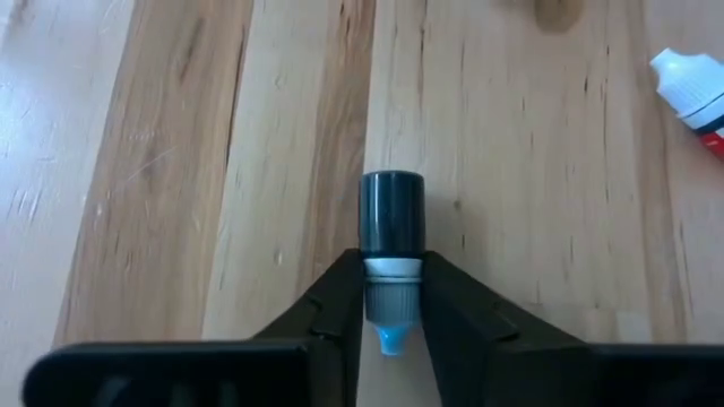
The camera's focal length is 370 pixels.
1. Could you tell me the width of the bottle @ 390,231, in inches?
0.6in
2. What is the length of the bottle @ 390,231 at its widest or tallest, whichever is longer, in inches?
2.0in
